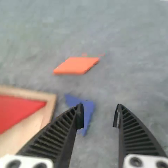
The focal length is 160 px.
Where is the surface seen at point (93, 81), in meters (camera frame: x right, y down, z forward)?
(0.015, -0.004, 0.252)

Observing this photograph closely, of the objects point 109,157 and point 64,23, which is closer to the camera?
point 109,157

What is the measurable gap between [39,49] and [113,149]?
0.196 m

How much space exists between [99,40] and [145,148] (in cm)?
23.3

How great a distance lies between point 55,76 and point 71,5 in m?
0.163

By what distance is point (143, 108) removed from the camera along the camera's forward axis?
0.767 ft

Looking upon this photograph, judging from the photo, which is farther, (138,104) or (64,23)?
(64,23)

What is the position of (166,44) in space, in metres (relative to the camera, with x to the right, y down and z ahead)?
(0.151, -0.071, 0.285)

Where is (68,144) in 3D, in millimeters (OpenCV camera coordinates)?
(-10, 37, 97)

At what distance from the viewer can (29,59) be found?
0.267 metres

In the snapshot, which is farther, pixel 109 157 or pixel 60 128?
pixel 109 157

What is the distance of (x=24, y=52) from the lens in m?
0.272

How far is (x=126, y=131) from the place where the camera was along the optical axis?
0.099 metres

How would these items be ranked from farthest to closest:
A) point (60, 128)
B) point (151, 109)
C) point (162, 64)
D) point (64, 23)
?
point (64, 23)
point (162, 64)
point (151, 109)
point (60, 128)

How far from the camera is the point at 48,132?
9.7 centimetres

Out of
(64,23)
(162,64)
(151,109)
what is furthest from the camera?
(64,23)

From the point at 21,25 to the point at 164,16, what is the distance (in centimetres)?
28.0

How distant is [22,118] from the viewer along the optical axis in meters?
0.216

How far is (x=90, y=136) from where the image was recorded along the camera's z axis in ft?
0.709

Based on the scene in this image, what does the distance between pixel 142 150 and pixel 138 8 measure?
0.319 meters

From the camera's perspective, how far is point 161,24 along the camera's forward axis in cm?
30.7

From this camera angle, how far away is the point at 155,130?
0.220m

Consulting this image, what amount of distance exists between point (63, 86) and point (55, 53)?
6.3cm
